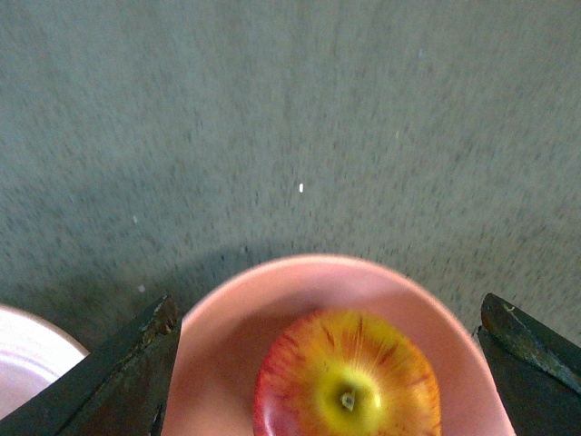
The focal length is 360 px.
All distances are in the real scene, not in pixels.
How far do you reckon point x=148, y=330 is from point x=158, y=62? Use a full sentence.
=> The actual distance between point x=148, y=330 and point x=158, y=62 is close to 27cm.
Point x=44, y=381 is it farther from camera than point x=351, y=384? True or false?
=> True
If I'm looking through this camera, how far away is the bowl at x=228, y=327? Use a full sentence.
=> The range from the camera to the bowl at x=228, y=327 is 15cm.
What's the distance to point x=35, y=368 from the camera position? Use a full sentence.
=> The estimated depth of point x=35, y=368 from the camera is 16cm.
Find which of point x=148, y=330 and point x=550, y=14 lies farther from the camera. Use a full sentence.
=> When point x=148, y=330 and point x=550, y=14 are compared by camera distance, the farther is point x=550, y=14.
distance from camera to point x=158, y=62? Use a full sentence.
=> The estimated depth of point x=158, y=62 from the camera is 29cm.
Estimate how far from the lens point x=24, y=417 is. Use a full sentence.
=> The distance between the lens and point x=24, y=417 is 6cm.
